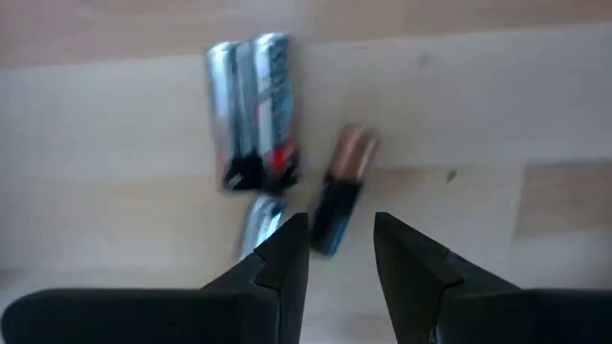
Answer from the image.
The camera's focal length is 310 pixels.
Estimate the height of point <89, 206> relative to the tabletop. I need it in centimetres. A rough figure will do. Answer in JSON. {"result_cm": 0}
